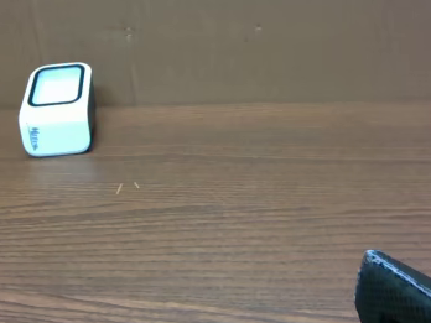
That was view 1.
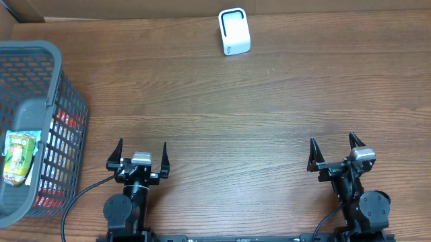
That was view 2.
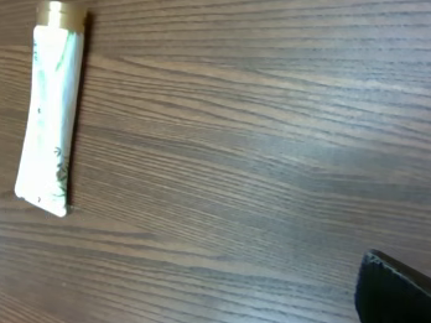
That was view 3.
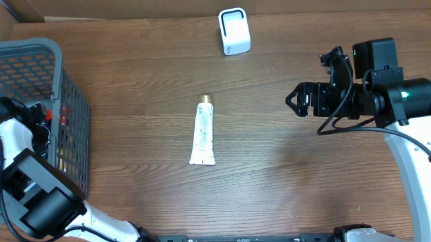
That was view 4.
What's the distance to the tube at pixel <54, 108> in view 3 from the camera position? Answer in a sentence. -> From the look of it, the tube at pixel <54, 108> in view 3 is 0.393 m from the camera.
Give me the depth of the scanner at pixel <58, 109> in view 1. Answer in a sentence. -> The estimated depth of the scanner at pixel <58, 109> in view 1 from the camera is 0.516 m.
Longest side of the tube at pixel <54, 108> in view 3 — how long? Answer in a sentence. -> Lengthwise, the tube at pixel <54, 108> in view 3 comes in at around 0.214 m.
